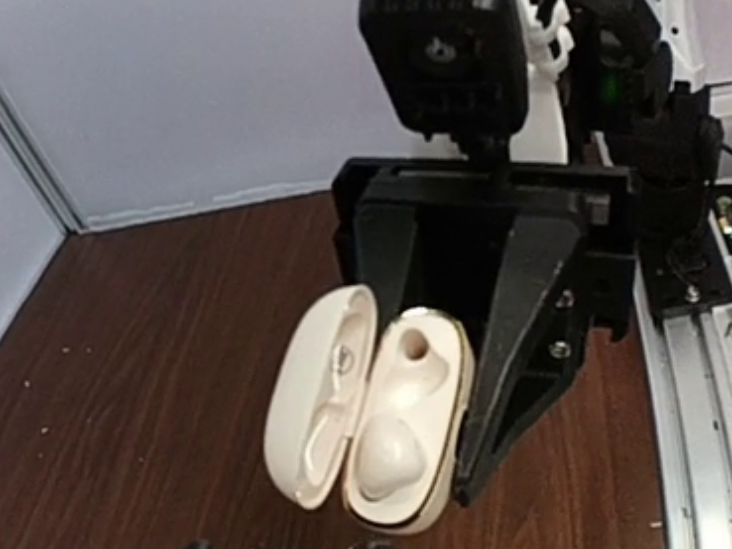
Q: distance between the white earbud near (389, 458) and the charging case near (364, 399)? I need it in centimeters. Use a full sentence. The estimated distance from the charging case near (364, 399) to the white earbud near (389, 458) is 2.0 centimeters.
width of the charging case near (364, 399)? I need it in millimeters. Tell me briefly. Edge to edge, the charging case near (364, 399) spans 42 millimeters.
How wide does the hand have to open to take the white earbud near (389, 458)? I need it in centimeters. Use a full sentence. A grasp on the white earbud near (389, 458) requires a jaw opening of about 1.5 centimeters.
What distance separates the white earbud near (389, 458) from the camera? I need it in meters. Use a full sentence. The distance from the camera to the white earbud near (389, 458) is 0.138 meters.
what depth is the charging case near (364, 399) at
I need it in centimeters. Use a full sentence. Along the camera's viewing axis, the charging case near (364, 399) is 15.5 centimeters out.
